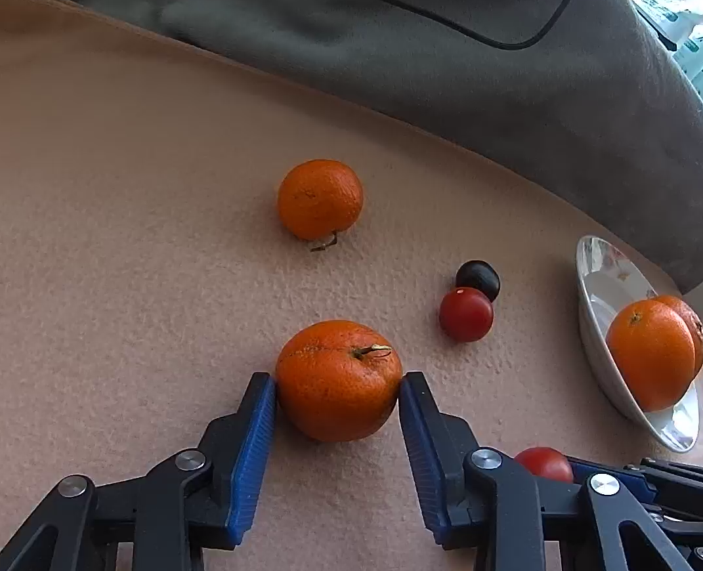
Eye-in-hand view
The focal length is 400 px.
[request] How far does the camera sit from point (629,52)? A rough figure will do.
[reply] 201 millimeters
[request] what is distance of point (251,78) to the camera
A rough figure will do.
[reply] 222 millimeters
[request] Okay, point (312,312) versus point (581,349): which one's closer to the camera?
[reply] point (312,312)
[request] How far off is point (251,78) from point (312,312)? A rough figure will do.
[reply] 161 millimeters
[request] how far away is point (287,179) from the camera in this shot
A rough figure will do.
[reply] 161 millimeters
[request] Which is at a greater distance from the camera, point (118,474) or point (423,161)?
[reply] point (423,161)
